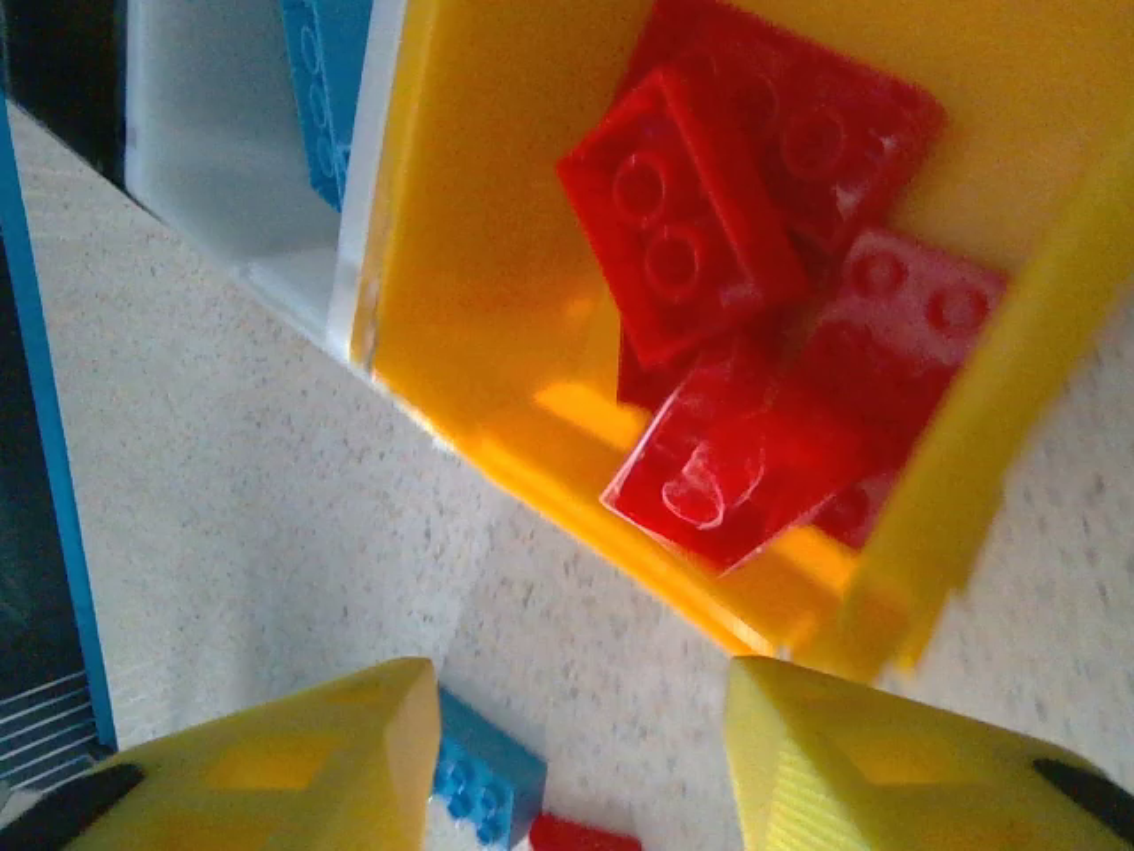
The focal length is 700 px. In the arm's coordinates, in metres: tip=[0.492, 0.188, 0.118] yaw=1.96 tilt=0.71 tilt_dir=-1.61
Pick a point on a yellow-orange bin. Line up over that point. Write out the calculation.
Yellow-orange bin: at (463, 266)
Spot straight below the gripper: (809, 528)
Offset right in the picture ≈ -0.070 m
Offset up in the picture ≈ 0.060 m
Picture right, in the arm's axes = (cos(yaw), sin(yaw)) = (cos(1.96), sin(1.96)) = (-0.379, 0.925)
Picture up, in the arm's axes = (-sin(yaw), cos(yaw)) = (-0.925, -0.379)
Move = offset right × picture right + offset up × picture up = -0.070 × (-0.379, 0.925) + 0.060 × (-0.925, -0.379) = (-0.029, -0.087) m
Goal = tip + move = (0.492, 0.188) + (-0.029, -0.087) = (0.463, 0.101) m
Length of the move = √((-0.029)² + (-0.087)²) = 0.092 m
Lined up to begin with (within 0.02 m)? 0.092 ≥ 0.02, so no
